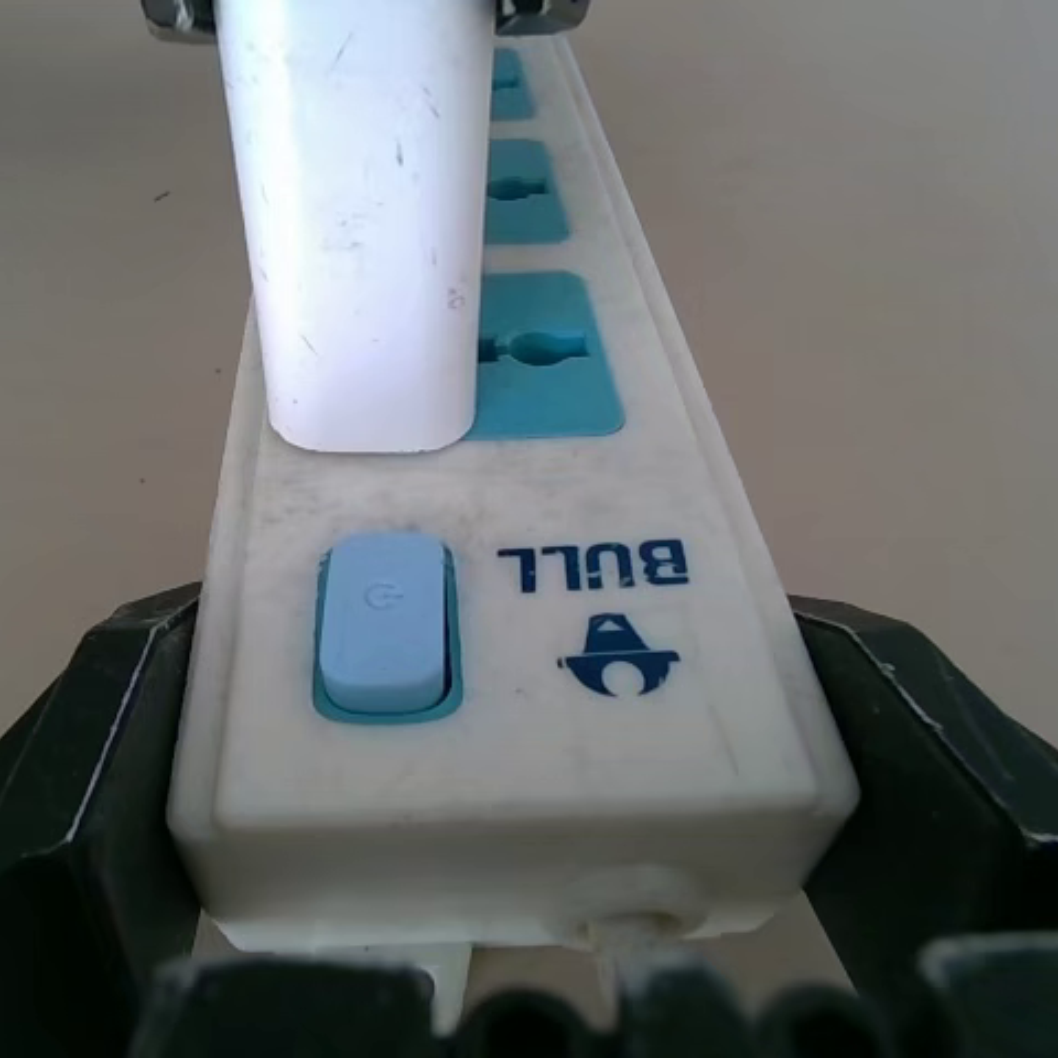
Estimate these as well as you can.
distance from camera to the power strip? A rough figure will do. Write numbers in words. Seven centimetres
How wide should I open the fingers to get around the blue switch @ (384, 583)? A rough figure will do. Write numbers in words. One centimetre
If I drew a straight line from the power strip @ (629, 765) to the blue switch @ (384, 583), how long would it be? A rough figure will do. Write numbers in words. Three centimetres
